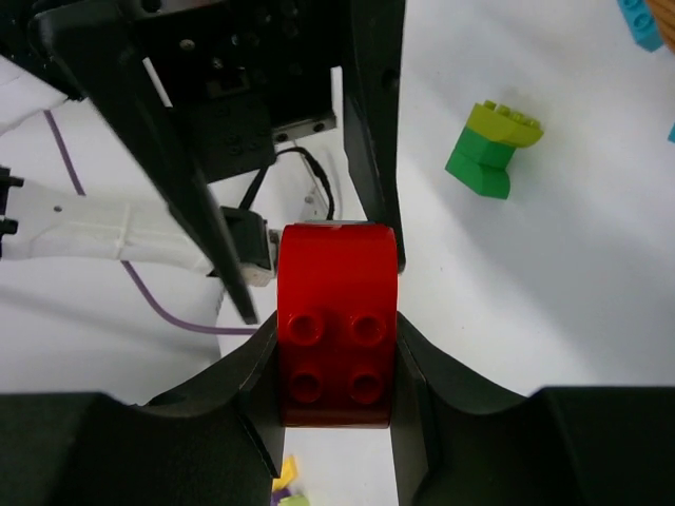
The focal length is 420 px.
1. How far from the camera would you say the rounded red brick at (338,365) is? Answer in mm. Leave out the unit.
108
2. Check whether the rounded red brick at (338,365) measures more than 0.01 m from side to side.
Yes
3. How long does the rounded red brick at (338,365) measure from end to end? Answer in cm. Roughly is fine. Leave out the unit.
6
